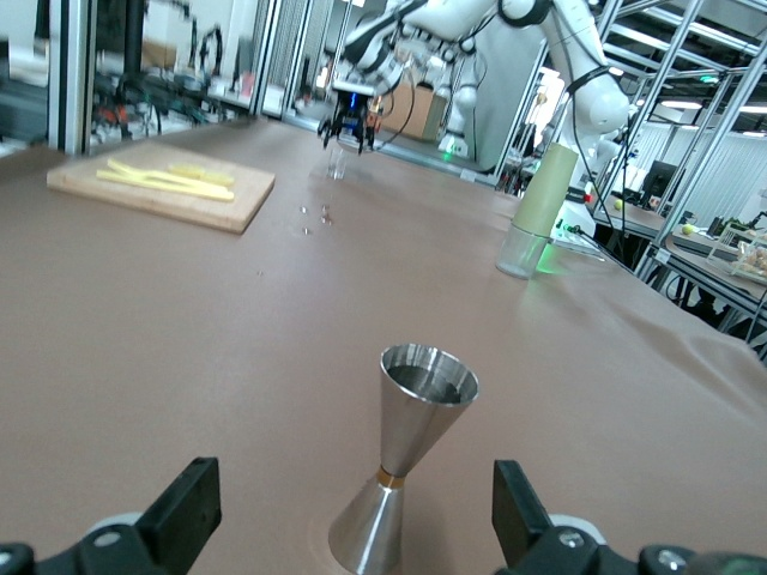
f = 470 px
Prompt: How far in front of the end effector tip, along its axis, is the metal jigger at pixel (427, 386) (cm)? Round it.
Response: 6 centimetres or so.

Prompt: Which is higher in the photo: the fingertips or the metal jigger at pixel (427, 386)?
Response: The metal jigger at pixel (427, 386) is higher in the photo.

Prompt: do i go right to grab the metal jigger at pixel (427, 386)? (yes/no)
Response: Yes.

